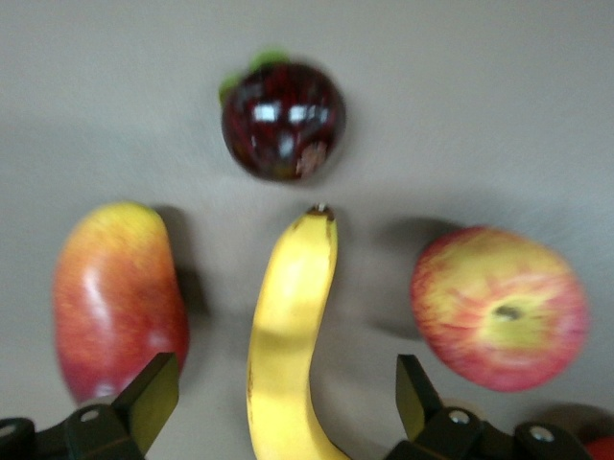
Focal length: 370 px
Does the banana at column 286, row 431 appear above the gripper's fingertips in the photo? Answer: no
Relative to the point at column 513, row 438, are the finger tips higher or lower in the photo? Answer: higher
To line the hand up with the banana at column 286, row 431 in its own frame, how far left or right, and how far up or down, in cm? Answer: 0.2 cm left, 4.5 cm down
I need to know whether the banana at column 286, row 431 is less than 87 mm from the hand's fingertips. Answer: yes
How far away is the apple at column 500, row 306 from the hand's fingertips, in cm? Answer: about 9.5 cm
